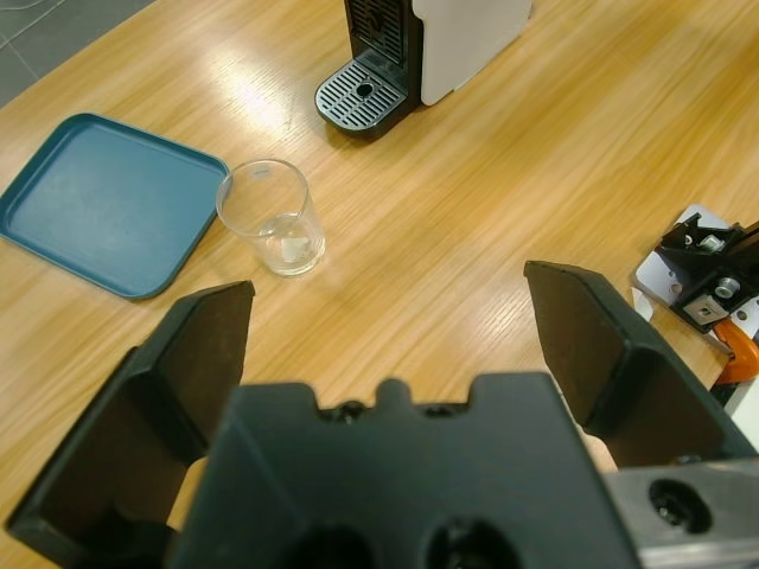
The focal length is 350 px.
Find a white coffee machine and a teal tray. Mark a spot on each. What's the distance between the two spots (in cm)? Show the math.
White coffee machine: at (467, 36), depth ≈ 35.0 cm
Teal tray: at (96, 200), depth ≈ 37.4 cm
Offset in the image plane ≈ 42.3 cm
Depth offset = 37.4 - 35.0 = 2.4 cm
Distance = √(offset in the image plane² + depth offset²) = √(42.3² + 2.4²) = 42.4 cm
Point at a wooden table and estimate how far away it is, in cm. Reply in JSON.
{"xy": [498, 200], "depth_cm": 36.0}
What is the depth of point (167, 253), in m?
0.353
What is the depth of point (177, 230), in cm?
36.0
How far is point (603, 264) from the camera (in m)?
0.336
